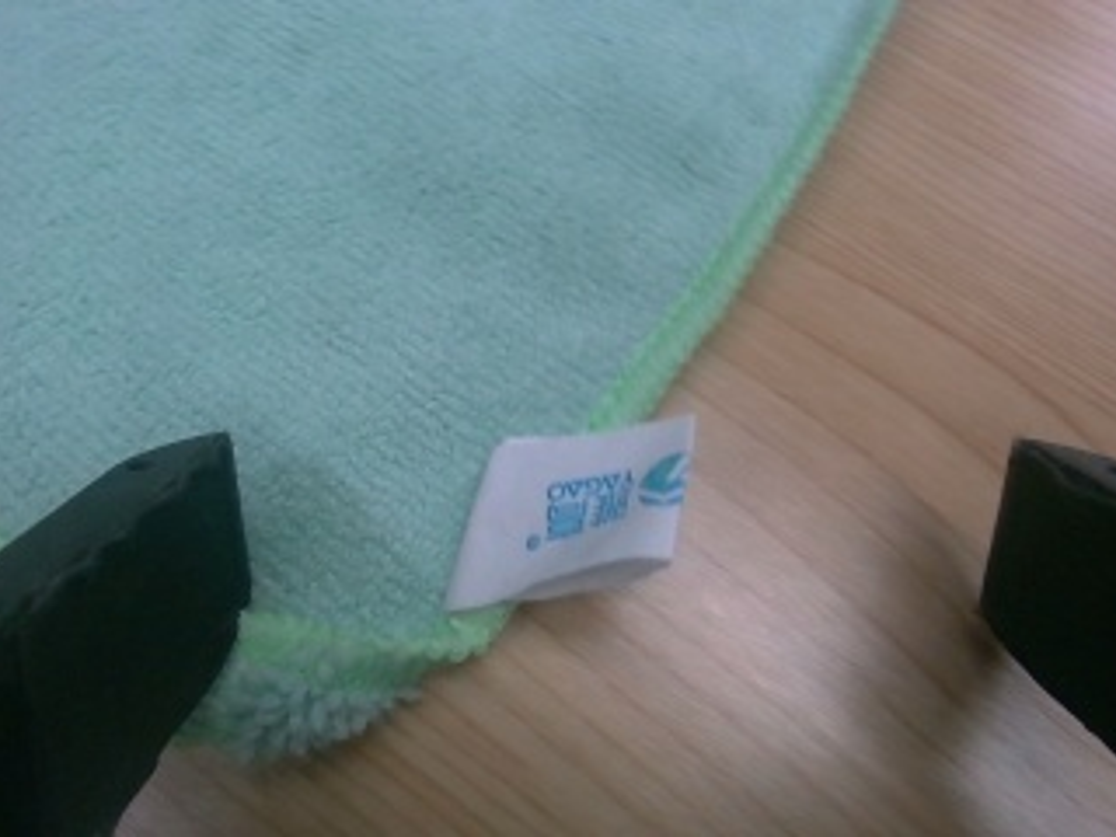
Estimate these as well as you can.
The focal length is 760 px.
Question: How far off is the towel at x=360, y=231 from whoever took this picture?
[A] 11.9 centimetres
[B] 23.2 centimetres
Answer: A

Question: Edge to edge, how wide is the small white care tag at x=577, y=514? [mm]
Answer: 27 millimetres

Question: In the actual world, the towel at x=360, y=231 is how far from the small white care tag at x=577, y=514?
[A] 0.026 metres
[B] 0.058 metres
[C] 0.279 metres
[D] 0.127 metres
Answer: B

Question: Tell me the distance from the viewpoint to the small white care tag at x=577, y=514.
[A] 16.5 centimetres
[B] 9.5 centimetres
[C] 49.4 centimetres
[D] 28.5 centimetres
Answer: B

